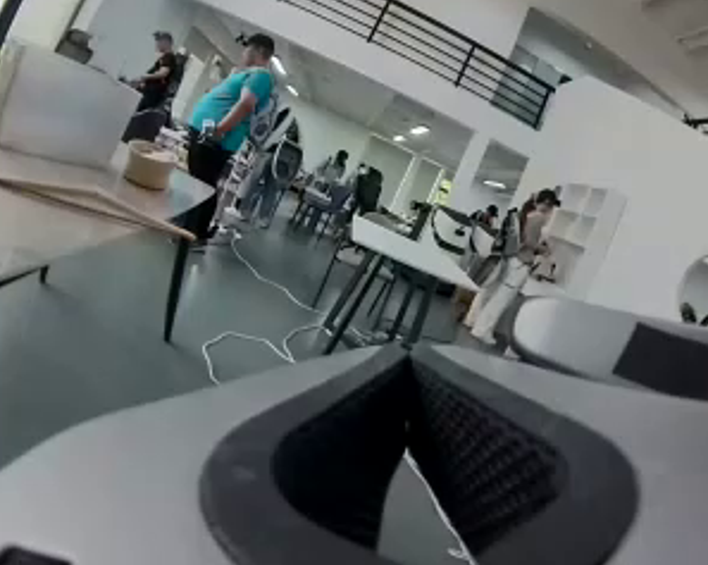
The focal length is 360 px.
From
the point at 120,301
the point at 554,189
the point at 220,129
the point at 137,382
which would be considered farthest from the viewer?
the point at 554,189

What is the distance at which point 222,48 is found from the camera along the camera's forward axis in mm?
6641

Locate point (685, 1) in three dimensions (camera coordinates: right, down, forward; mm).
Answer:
(6040, -4621, 3502)

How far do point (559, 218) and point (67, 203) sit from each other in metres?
4.35

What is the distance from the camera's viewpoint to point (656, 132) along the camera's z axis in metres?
2.76

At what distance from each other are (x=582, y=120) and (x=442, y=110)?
211.2cm

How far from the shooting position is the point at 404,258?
1.80 m

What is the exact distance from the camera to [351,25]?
4.55 metres

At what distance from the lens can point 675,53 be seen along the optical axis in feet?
14.69

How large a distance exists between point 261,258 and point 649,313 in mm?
3436

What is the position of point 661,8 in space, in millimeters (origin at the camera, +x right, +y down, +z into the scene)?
(5922, -4814, 4004)

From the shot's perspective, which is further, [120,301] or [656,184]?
[656,184]

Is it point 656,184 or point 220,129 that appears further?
point 656,184

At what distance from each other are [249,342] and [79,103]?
4.879ft

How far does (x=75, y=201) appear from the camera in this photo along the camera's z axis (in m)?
0.69

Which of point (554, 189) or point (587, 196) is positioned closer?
point (587, 196)

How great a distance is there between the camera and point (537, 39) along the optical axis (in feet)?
18.81

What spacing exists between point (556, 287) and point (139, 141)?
395.6 centimetres

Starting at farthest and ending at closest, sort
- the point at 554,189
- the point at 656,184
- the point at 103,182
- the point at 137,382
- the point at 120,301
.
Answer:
the point at 554,189, the point at 656,184, the point at 120,301, the point at 137,382, the point at 103,182

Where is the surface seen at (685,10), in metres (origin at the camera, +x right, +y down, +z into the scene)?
(6.223, -4.589, 3.703)

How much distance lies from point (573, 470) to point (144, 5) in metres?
6.32

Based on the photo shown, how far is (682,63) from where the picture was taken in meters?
4.54

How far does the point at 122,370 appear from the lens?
137.8cm
